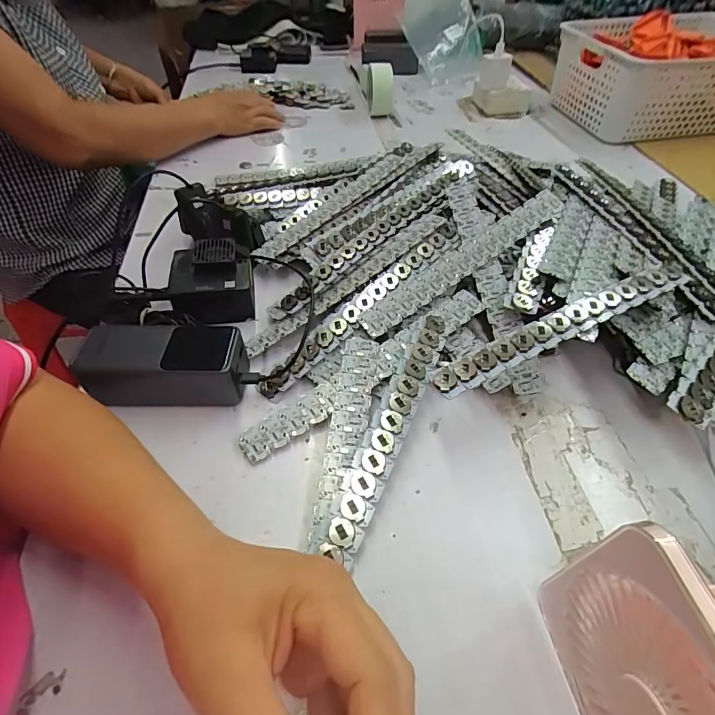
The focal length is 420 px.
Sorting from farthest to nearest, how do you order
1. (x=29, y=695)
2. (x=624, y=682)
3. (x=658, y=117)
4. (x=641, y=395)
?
(x=658, y=117)
(x=641, y=395)
(x=29, y=695)
(x=624, y=682)

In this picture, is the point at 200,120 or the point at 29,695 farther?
the point at 200,120

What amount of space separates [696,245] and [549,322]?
0.24 m

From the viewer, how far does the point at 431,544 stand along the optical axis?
295 mm

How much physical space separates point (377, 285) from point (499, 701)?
32.9 centimetres

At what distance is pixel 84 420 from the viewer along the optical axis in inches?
11.02

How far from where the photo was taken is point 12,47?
541 mm

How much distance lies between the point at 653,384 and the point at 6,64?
831 millimetres

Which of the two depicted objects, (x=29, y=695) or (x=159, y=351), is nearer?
(x=29, y=695)

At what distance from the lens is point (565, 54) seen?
0.77 meters

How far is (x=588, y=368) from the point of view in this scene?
402mm

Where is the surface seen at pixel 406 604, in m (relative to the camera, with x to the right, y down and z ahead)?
(0.032, 0.160, 0.273)

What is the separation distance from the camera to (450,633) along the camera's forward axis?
0.859ft

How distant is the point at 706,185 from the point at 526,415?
79.0 centimetres

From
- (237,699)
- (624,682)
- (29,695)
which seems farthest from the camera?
(29,695)

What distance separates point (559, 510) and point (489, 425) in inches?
3.22

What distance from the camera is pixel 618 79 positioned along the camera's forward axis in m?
0.65

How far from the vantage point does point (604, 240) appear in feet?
1.38

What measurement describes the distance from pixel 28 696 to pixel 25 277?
74.9cm

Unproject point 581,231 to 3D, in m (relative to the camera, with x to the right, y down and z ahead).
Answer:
(0.229, -0.129, 0.430)

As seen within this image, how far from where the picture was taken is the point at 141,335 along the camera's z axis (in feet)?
1.17

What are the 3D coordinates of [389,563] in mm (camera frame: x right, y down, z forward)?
(22, 142, 289)

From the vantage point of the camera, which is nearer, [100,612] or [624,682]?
[624,682]
